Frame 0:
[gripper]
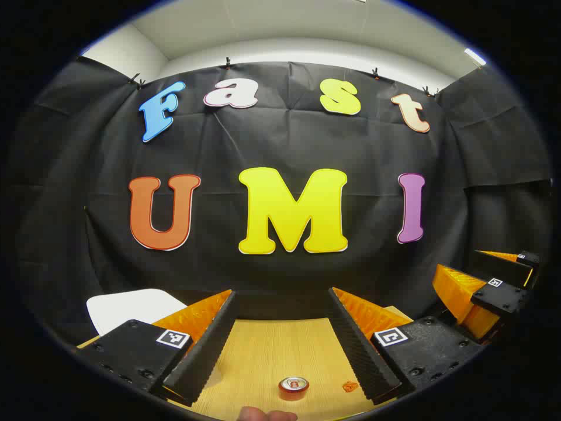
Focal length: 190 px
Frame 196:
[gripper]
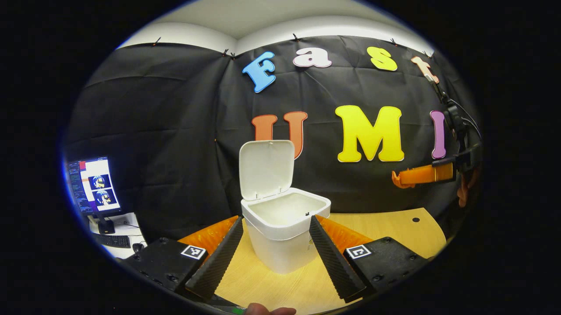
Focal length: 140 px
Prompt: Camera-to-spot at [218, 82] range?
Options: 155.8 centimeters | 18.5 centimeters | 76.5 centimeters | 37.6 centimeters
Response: 76.5 centimeters

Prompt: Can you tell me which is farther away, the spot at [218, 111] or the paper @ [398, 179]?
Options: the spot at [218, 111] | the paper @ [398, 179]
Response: the spot at [218, 111]

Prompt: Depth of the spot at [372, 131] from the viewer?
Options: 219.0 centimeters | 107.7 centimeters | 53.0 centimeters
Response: 53.0 centimeters

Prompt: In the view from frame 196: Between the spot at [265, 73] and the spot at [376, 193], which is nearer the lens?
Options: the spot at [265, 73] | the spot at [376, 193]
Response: the spot at [376, 193]

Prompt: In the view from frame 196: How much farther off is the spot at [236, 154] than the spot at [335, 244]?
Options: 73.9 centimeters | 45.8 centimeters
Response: 73.9 centimeters

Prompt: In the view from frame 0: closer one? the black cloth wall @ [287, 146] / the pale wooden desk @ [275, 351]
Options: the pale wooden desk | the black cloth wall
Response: the pale wooden desk

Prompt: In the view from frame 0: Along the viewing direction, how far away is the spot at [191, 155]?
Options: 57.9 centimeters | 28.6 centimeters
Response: 57.9 centimeters

